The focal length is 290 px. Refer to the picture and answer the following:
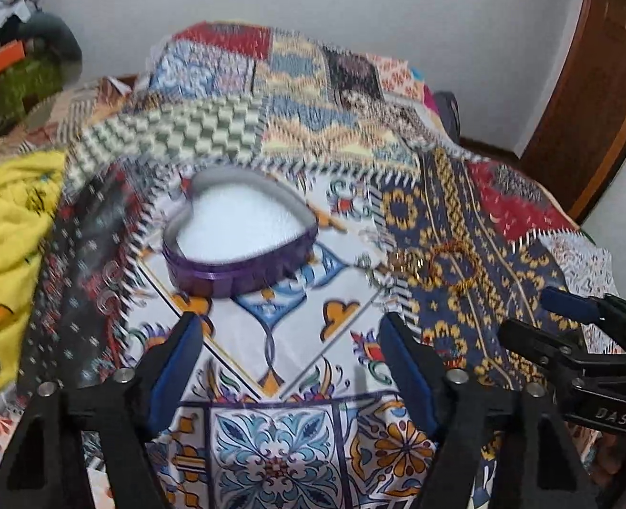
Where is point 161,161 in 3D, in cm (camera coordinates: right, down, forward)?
(-14.3, -8.8, 24.1)

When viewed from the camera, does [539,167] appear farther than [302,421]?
Yes

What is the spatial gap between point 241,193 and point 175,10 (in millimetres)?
1434

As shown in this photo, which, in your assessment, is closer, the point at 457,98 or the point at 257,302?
the point at 257,302

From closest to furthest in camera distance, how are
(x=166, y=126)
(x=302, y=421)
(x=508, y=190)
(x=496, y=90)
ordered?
1. (x=302, y=421)
2. (x=166, y=126)
3. (x=508, y=190)
4. (x=496, y=90)

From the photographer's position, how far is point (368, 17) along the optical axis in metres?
1.083

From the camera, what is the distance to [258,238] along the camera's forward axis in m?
0.184

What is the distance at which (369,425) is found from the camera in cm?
13.7

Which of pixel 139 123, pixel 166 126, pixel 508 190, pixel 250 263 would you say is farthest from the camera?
pixel 508 190

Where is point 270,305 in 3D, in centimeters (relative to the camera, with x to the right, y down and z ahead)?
(-2.6, 3.1, 17.6)

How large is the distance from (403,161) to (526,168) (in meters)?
2.114

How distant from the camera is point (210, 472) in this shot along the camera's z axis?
0.111 m

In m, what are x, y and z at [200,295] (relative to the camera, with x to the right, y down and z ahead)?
(-0.069, 0.026, 0.171)

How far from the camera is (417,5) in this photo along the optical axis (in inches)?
40.14

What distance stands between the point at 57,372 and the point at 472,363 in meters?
0.300

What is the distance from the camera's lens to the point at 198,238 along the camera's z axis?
0.175 meters

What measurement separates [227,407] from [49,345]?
156 mm

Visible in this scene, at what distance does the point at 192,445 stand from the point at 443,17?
5.961 feet

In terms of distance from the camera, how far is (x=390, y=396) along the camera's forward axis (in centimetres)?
14.6

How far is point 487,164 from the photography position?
354mm

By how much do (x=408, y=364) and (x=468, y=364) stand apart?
0.449ft

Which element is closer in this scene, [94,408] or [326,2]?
[94,408]

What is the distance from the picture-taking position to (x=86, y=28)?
0.799 meters
